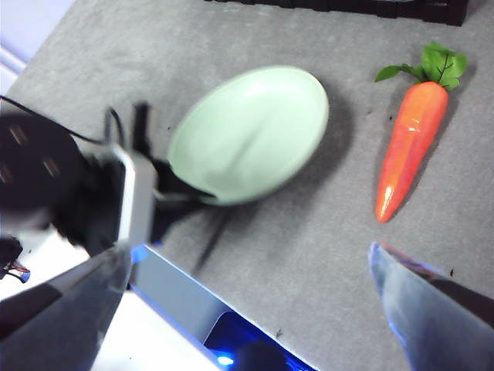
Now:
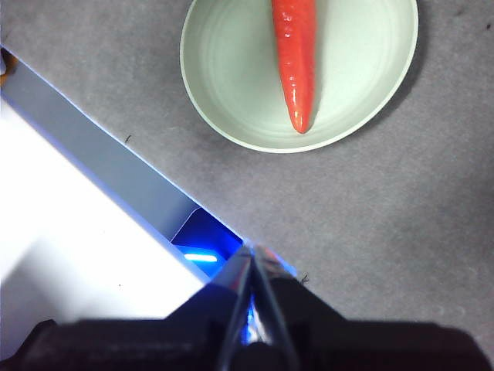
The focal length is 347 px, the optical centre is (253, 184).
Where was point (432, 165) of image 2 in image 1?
[366, 222]
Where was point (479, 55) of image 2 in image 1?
[387, 138]
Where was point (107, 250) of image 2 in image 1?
[124, 326]
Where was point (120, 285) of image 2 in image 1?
[132, 356]
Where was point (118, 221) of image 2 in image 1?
[133, 300]
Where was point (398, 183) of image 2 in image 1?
[343, 240]
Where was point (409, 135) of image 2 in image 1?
[346, 202]
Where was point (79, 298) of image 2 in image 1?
out of view
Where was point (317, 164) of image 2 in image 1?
[281, 233]
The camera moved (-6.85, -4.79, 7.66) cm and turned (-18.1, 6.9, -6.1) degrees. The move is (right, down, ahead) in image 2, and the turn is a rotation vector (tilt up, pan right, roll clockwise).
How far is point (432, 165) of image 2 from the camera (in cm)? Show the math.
Match in image 1: (366, 222)
Lens distortion: small
Without the rotation = (366, 222) rotated by (18.1, -6.9, 6.1) degrees = (323, 121)
Shift in x = 323 - 432 = -109 px
Pixels from centre = 323 - 253 = 70 px
Depth = (focal length · move right - pixels from centre · move ahead) / shift = (347 · (-6.85) - 70 · 7.66) / (-109) = (-2376.95 - 536.2) / (-109) = -2913.15 / (-109) = 26.7 cm
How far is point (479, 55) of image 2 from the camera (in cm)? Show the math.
Match in image 1: (387, 138)
Lens distortion: small
Without the rotation = (387, 138) rotated by (18.1, -6.9, 6.1) degrees = (361, 36)
Shift in x = 361 - 479 = -118 px
Pixels from centre = 361 - 253 = 108 px
Depth = (focal length · move right - pixels from centre · move ahead) / shift = (347 · (-6.85) - 108 · 7.66) / (-118) = (-2376.95 - 827.28) / (-118) = -3204.23 / (-118) = 27.2 cm
